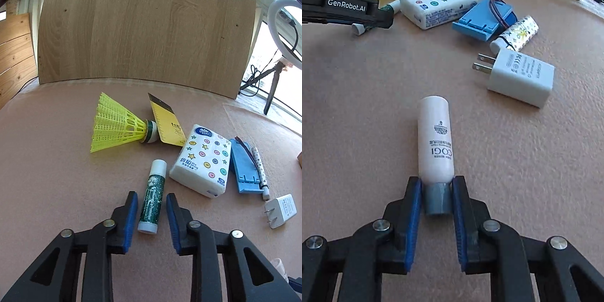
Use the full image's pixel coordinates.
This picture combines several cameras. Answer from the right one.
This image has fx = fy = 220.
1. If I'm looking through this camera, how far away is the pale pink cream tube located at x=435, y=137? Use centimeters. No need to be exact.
Roughly 12 cm
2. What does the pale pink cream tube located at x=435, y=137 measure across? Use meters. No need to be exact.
Roughly 0.02 m
